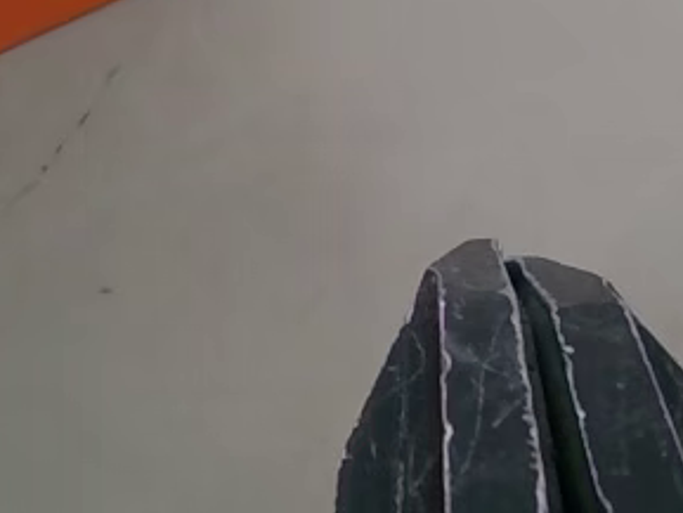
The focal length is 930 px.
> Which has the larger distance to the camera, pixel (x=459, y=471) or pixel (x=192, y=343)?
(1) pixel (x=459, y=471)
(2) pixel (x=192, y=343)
2
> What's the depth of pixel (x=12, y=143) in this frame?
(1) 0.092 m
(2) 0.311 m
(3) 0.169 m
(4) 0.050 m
3
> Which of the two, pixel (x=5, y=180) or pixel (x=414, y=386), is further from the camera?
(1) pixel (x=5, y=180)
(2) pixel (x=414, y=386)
1
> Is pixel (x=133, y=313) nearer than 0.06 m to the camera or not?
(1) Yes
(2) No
2
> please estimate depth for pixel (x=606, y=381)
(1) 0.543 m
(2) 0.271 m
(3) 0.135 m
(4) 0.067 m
4
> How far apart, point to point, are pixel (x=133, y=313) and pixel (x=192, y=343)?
0.012 m
